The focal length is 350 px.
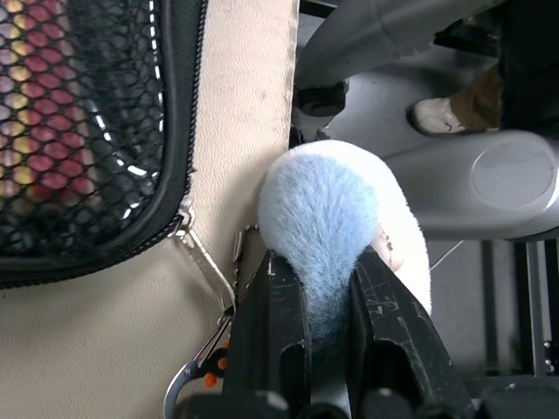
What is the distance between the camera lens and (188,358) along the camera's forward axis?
0.311 feet

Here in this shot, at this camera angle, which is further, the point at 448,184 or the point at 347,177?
the point at 448,184

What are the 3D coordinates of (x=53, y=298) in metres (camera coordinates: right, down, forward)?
(-0.060, 0.023, 0.090)

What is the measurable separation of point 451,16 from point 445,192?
19.5cm

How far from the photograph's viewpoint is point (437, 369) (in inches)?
2.32

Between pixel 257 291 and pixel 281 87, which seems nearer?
pixel 257 291

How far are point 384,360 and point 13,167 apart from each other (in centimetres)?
8.9

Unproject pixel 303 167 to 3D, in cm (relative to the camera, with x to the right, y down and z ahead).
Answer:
(0.6, -1.2, 8.7)

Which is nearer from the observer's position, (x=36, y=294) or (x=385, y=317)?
(x=385, y=317)

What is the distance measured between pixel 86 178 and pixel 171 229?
25 millimetres

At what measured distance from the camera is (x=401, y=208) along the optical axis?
9.6 cm

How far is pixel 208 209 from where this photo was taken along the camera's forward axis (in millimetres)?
101

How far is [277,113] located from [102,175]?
0.060m

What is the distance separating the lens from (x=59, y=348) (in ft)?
0.296

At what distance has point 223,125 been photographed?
4.29 inches

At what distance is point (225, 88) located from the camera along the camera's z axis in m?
0.112

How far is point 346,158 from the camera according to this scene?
8.9cm
